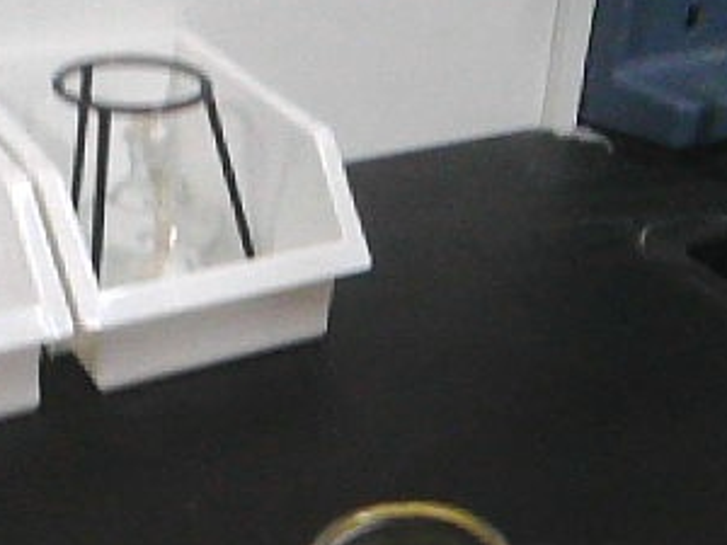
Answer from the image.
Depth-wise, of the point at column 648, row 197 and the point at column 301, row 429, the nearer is the point at column 301, row 429.
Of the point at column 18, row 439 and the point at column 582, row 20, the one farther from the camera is the point at column 582, row 20.
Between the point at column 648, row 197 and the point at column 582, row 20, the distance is 0.162 meters.
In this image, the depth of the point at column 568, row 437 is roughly 0.590 meters.
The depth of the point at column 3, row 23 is 0.710 meters.
